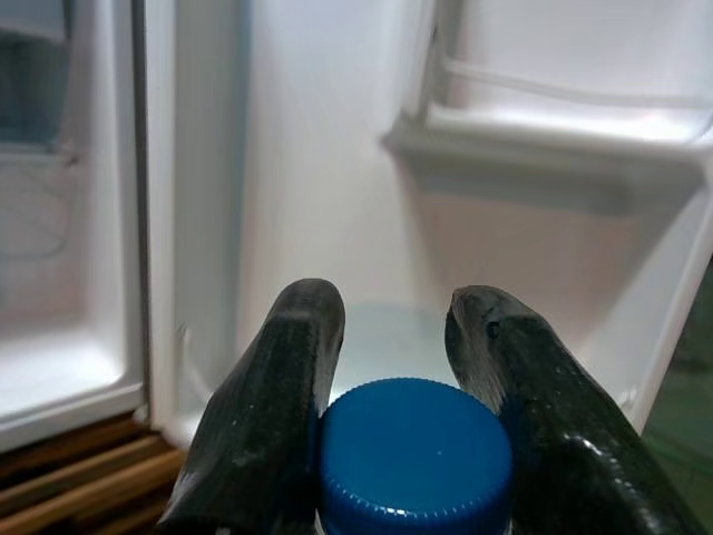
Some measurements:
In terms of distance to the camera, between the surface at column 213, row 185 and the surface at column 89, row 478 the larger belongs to the surface at column 89, row 478.
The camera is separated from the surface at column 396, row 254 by 32.2 centimeters.
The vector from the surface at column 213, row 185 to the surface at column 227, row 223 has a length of 3.2 centimeters.
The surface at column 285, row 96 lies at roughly 30.6 centimeters from the camera.
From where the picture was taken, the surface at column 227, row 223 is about 32.6 centimeters away.
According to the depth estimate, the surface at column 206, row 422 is 6.0 centimeters from the camera.
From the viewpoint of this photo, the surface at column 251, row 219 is 33.4 centimeters away.
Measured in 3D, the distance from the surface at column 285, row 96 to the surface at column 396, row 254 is 13.2 centimeters.
